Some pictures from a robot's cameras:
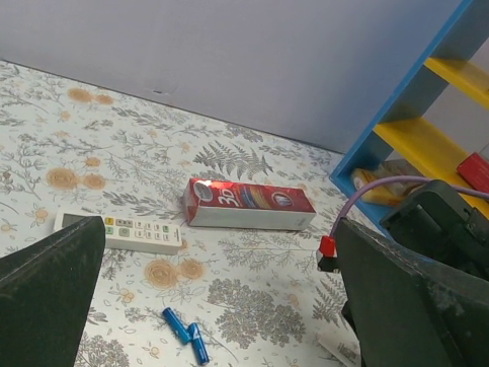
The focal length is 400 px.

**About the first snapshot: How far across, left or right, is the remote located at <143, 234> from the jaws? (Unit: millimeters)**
left by 96 mm

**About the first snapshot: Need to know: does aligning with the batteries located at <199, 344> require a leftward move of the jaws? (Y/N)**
Y

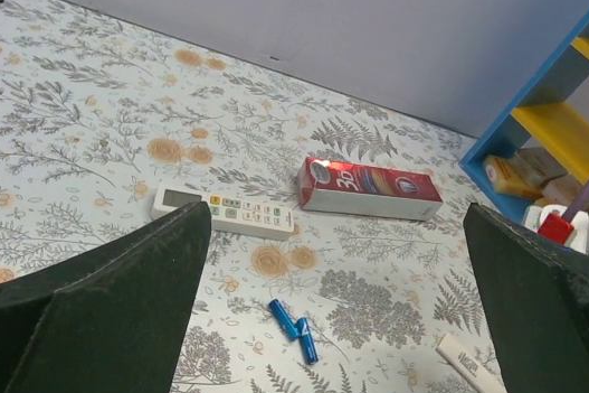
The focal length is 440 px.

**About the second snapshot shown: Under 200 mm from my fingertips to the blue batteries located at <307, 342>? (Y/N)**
N

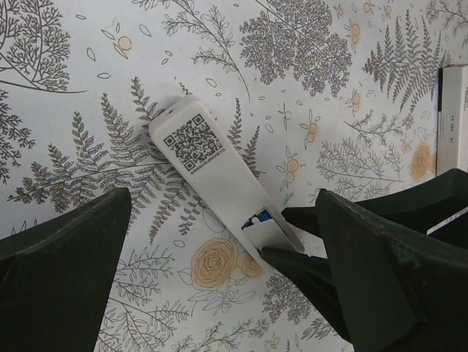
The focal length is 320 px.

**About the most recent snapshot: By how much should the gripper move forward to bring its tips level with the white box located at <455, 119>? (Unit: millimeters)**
~190 mm

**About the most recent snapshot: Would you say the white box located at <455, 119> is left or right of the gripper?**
right

